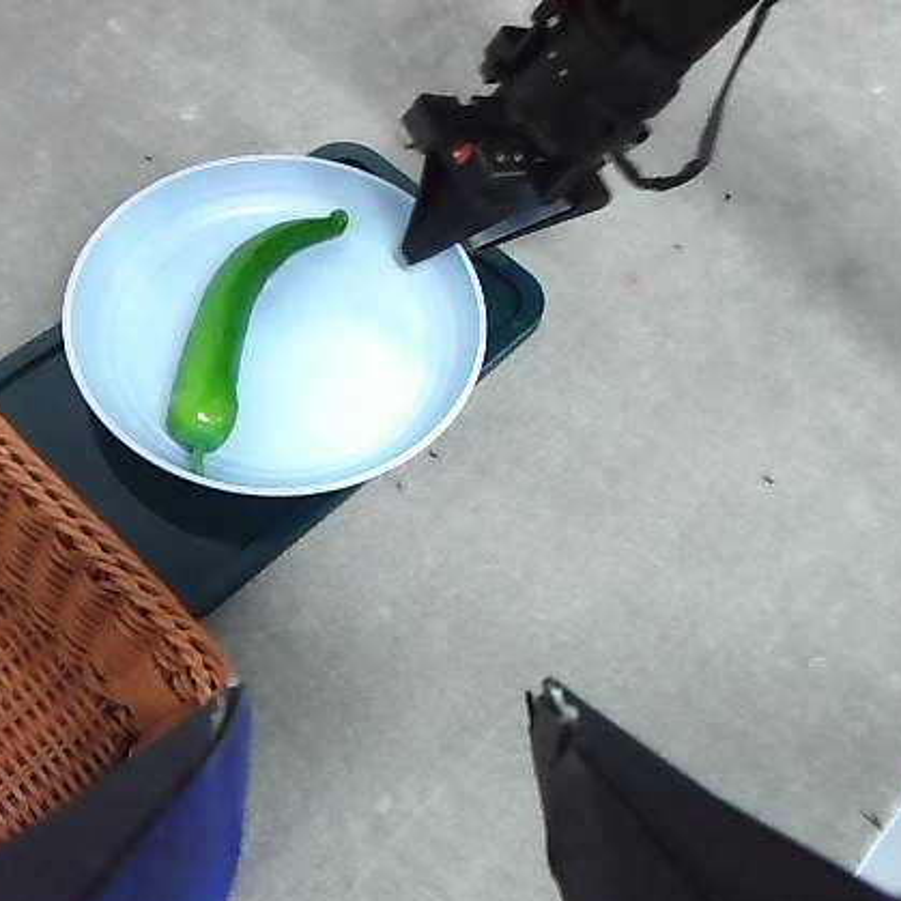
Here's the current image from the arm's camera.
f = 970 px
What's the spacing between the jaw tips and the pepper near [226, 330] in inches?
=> 13.8 inches
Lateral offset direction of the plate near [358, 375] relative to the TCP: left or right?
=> Left
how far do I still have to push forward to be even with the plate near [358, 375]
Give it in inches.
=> 14.5 inches
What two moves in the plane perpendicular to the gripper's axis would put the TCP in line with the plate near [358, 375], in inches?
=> 0.7 inches left, 1.3 inches down
